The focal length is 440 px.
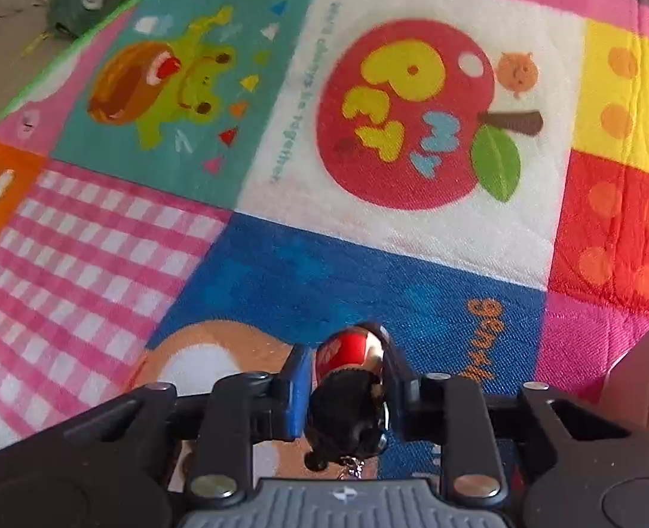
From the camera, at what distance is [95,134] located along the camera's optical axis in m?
0.331

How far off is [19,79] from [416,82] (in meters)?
0.890

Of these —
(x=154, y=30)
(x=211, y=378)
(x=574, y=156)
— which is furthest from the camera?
(x=154, y=30)

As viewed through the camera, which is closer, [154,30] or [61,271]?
[61,271]

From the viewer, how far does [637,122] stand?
22.6 cm

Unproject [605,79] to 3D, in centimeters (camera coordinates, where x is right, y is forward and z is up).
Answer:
(18.3, 23.1, 12.0)

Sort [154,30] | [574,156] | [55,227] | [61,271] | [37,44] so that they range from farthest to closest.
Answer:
1. [37,44]
2. [154,30]
3. [55,227]
4. [61,271]
5. [574,156]

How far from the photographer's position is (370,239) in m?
0.265

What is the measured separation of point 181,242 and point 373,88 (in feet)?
0.526

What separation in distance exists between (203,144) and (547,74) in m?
0.243

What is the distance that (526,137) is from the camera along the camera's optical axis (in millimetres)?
249

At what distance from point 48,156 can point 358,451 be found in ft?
1.210

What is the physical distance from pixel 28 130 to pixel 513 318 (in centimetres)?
43.3

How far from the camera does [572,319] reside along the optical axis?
0.217 m

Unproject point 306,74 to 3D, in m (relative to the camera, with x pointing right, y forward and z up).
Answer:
(-0.013, 0.294, 0.133)

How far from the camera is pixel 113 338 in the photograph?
23.8 cm

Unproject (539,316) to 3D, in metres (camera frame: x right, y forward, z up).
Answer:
(0.116, 0.221, -0.029)

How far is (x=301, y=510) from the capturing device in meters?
0.054

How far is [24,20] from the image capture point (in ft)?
3.397

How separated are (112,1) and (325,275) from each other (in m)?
0.669

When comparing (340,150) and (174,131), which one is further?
(174,131)

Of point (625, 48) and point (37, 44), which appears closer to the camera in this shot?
point (625, 48)

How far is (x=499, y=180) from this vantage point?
253 millimetres
